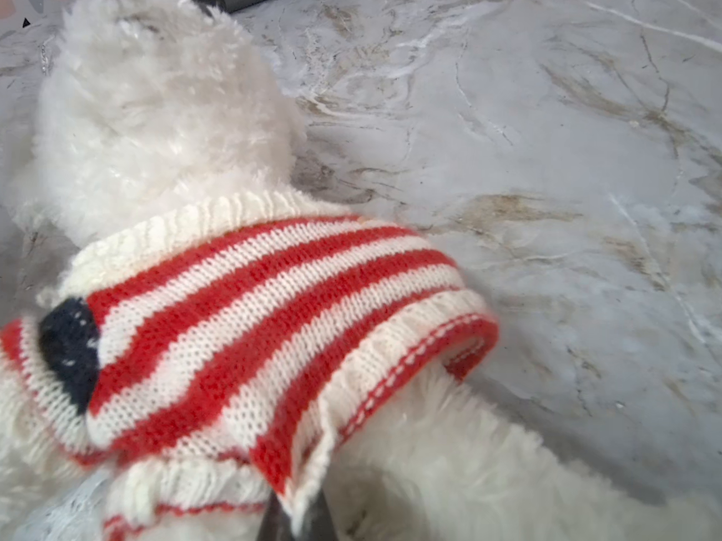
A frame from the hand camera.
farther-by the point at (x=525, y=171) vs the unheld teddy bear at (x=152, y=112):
13.3 cm
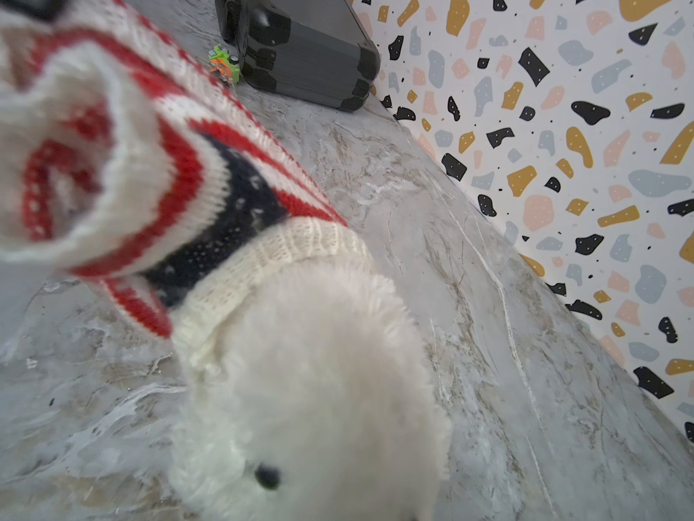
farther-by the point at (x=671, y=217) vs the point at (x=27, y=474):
24.7 cm
